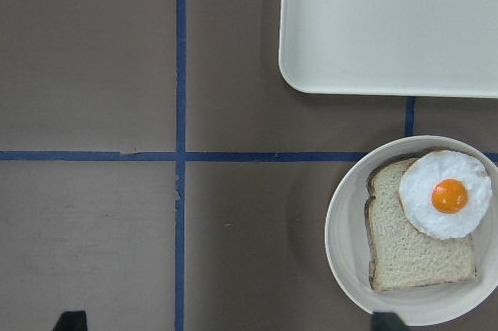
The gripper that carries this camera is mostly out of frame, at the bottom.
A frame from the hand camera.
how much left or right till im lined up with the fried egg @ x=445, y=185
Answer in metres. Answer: Right 0.24 meters.
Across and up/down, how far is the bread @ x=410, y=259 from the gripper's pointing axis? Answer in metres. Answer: Right 0.21 meters, down 0.08 meters.
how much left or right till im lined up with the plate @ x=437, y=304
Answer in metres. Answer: Right 0.25 meters.
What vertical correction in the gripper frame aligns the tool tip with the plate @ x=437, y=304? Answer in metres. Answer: Down 0.13 meters.
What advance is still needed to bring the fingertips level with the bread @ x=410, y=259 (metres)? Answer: 0.31 meters.
